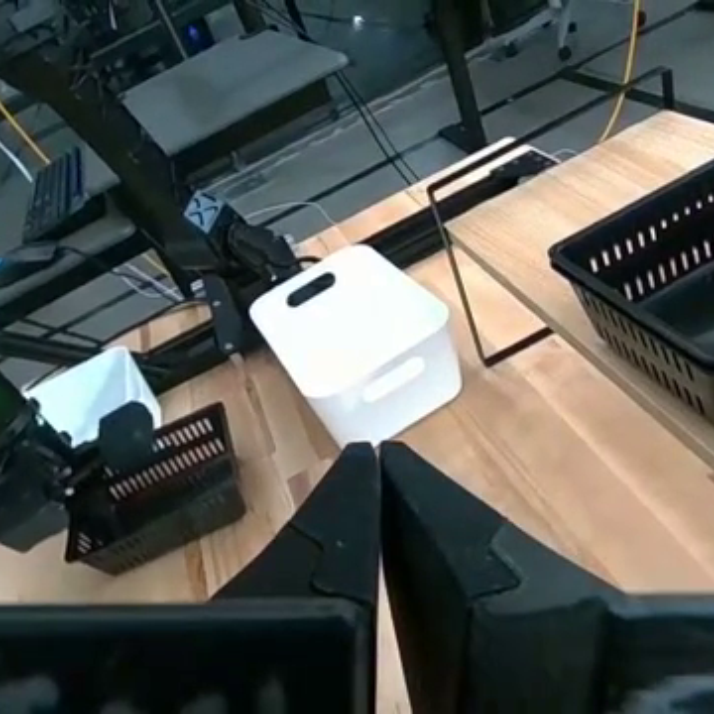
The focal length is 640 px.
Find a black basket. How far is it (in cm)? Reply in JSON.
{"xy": [169, 524], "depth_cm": 54.6}
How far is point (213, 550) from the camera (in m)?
0.542
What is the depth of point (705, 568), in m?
0.379
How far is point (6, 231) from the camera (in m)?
1.269
